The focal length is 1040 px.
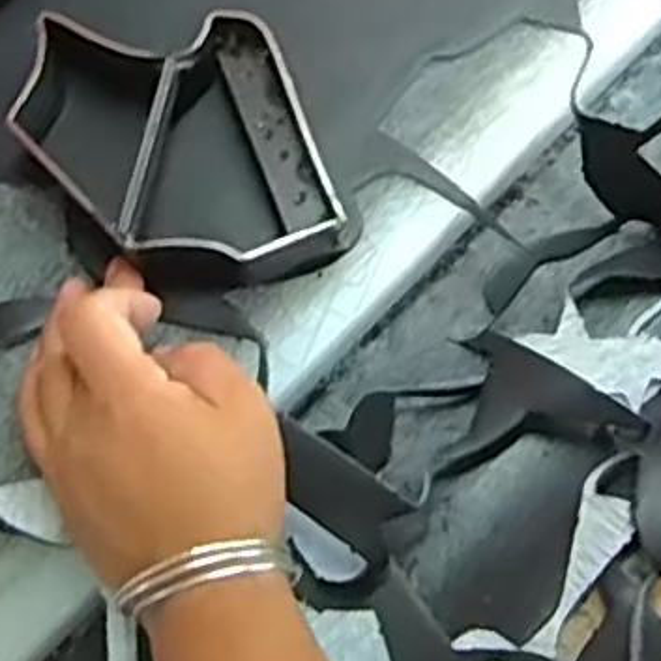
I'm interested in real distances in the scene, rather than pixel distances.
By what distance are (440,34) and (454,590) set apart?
0.244 meters

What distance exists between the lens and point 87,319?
1.238 ft

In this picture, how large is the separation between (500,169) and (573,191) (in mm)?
52

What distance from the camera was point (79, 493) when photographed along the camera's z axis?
37.1cm

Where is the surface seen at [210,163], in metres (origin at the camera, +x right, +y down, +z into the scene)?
(-0.050, -0.070, 0.438)

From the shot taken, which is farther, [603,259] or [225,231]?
[603,259]

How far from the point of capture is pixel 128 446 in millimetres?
364

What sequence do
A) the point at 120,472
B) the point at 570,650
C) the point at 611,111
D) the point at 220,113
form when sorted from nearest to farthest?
the point at 120,472 < the point at 570,650 < the point at 220,113 < the point at 611,111

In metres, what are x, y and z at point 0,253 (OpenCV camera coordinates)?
(-0.140, -0.033, 0.445)

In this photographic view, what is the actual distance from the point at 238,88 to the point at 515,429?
7.33 inches

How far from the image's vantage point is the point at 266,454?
1.251 ft

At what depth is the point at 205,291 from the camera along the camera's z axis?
43.8 cm

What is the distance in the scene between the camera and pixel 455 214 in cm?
44.6

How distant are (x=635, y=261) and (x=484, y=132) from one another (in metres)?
0.089

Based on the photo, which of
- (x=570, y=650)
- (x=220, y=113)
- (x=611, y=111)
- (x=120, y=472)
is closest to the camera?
(x=120, y=472)

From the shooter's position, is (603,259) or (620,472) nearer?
(620,472)

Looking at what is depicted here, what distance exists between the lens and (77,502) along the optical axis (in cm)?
37.2

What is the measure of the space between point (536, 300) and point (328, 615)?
165mm

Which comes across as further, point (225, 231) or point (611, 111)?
point (611, 111)

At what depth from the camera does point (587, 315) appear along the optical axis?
460mm

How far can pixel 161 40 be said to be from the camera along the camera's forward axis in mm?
470

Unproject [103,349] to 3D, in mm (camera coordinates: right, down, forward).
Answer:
(-81, 7, 370)

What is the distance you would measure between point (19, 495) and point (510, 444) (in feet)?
0.668
